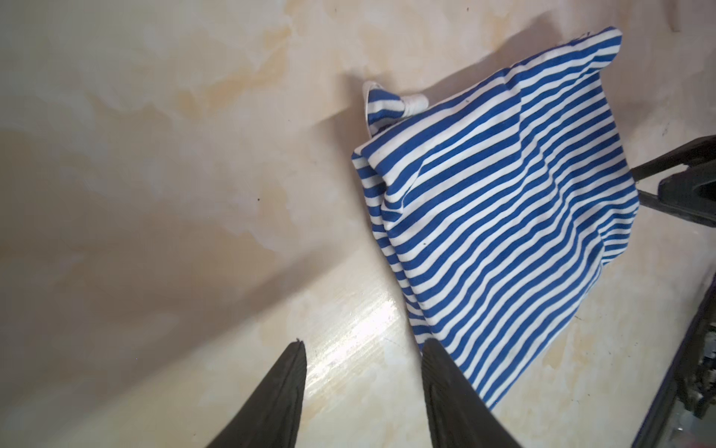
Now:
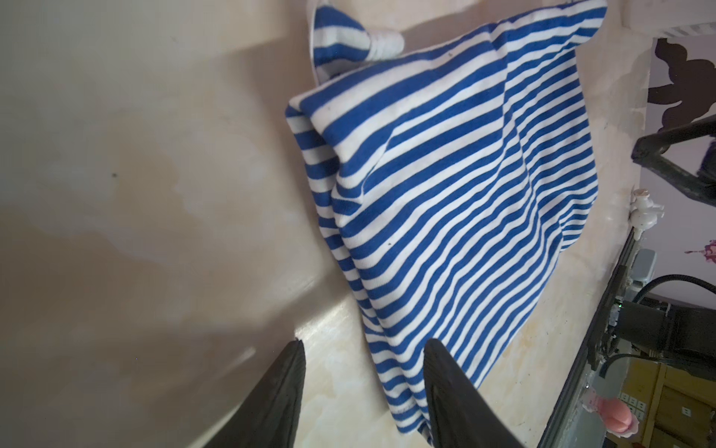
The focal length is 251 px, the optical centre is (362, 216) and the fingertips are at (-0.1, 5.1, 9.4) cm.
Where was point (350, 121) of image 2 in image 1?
[392, 159]
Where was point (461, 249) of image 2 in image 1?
[490, 253]
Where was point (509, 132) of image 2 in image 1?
[530, 152]
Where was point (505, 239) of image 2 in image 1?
[536, 246]
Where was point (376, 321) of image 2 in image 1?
[417, 305]
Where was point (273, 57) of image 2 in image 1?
[343, 120]
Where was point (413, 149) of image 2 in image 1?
[440, 173]
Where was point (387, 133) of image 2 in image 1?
[418, 164]
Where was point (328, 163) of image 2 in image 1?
[378, 186]
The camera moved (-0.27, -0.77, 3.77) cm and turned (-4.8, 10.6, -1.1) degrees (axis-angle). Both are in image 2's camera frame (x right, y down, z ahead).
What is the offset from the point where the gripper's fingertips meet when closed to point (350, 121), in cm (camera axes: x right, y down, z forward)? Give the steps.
In image 1: (392, 159)
Lens distortion: small
With the camera's turn undone = (392, 159) rotated by (4.8, -10.6, 1.1) degrees = (347, 137)
Shift in y = 137 − 121 = 16 px
Pixels from centre = 137 − 216 = -79 px
Depth = (focal length × move down − pixels from centre × move ahead) / shift = (251 × (-0.77) − (-79) × 3.77) / 16 = (-193.27 − (-297.83)) / 16 = 104.56 / 16 = 6.5 cm
Right of the camera ≈ -0.3 cm
Down from the camera ≈ -2.3 cm
Offset = (right, down, depth) − fingertips = (-0.3, -2.3, 6.5) − (-0.1, 5.1, 9.4) = (-0.2, -7.4, -2.9) cm
Between the fingers? no
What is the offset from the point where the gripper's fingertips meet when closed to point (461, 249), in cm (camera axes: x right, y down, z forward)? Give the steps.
In image 1: (490, 253)
Lens distortion: small
With the camera's turn undone = (490, 253) rotated by (4.8, -10.6, 1.1) degrees = (435, 232)
Shift in x = 435 − 461 = -26 px
Pixels from centre = 435 − 362 = 73 px
Depth = (focal length × move right − pixels from centre × move ahead) / shift = (251 × (-0.27) − 73 × 3.77) / (-26) = (-67.77 − 275.21) / (-26) = -342.98 / (-26) = 13.2 cm
Right of the camera = (x − centre x) × depth / focal length = (461 − 362) × 13.2 / 251 = 5.2 cm
Down from the camera = (y − centre y) × depth / focal length = (249 − 216) × 13.2 / 251 = 1.7 cm
Offset = (right, down, depth) − fingertips = (5.2, 1.7, 13.2) − (-0.1, 5.1, 9.4) = (5.3, -3.4, 3.8) cm
Between the fingers? no
